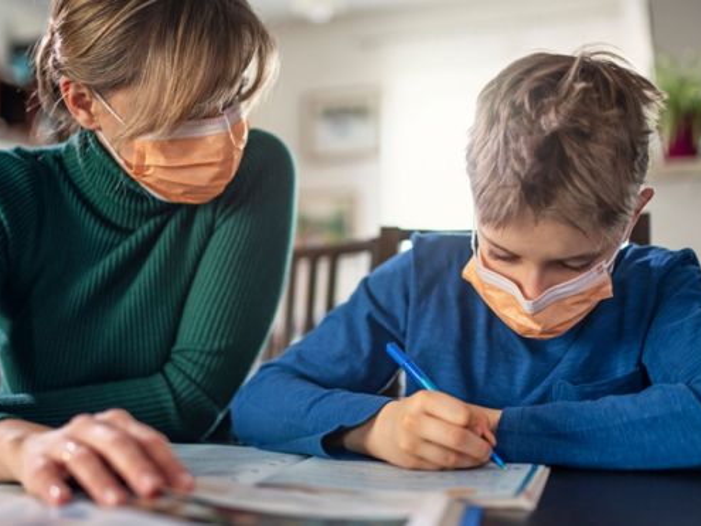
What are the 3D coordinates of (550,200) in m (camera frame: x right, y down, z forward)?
(0.19, -0.06, 0.78)

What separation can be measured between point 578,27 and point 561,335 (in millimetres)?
4352

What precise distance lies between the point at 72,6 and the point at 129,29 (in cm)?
9

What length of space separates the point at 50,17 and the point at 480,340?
25.6 inches

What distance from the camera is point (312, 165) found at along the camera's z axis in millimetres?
5377

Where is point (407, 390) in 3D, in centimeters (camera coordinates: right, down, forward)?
(7, 16, 102)

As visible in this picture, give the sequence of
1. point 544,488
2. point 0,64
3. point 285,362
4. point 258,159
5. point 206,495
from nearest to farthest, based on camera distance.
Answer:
point 206,495
point 544,488
point 285,362
point 258,159
point 0,64

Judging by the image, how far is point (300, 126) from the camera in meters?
5.45

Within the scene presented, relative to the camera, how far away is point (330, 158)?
17.5ft

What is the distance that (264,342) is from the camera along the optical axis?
3.54 ft

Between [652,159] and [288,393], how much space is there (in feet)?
1.51

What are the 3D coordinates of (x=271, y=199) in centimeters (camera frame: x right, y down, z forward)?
(-11, -9, 111)

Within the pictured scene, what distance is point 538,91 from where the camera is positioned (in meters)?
0.81

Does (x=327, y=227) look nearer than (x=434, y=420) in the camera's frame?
No

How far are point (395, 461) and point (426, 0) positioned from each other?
476cm

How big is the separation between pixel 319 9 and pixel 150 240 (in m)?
3.49

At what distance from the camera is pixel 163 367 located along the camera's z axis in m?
1.00

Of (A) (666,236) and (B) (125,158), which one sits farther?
(A) (666,236)

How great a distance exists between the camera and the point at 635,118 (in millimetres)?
808

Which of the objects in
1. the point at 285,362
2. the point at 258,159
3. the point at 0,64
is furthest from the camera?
the point at 0,64

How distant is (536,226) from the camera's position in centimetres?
78

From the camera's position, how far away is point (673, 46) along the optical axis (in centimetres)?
318

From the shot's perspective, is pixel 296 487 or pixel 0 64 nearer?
pixel 296 487
